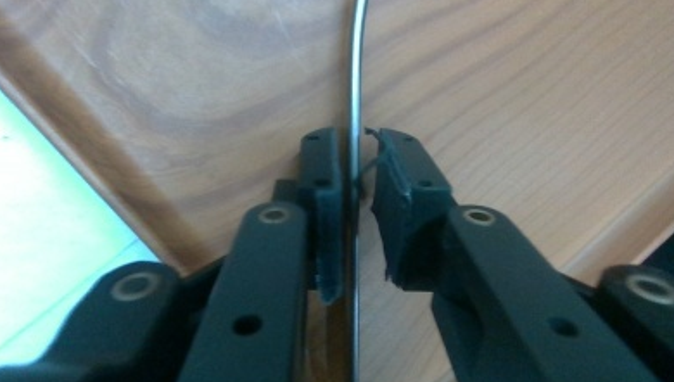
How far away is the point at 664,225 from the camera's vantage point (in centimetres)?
13.2

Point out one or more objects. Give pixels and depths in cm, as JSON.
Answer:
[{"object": "thin metal utensil", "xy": [356, 68], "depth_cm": 10.3}]

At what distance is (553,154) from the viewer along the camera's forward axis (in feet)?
0.42

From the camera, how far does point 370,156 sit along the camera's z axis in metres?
0.10

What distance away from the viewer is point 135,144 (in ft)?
0.30

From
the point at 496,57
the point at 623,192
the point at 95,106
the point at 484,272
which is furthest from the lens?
the point at 623,192

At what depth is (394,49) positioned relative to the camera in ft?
0.35

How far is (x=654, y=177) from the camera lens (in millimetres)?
140

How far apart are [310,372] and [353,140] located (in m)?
0.07

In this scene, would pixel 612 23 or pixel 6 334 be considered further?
pixel 612 23

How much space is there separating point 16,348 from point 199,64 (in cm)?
8.7

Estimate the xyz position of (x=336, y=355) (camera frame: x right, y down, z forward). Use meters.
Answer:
(0.000, 0.051, 0.114)

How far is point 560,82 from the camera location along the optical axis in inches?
4.89

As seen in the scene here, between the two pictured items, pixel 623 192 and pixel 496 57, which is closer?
pixel 496 57

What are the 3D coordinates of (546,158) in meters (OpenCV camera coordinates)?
(0.070, -0.011, 0.126)

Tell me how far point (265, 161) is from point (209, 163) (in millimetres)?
14

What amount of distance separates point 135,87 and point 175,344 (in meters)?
0.06

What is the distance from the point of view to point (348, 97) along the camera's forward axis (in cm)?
10.5
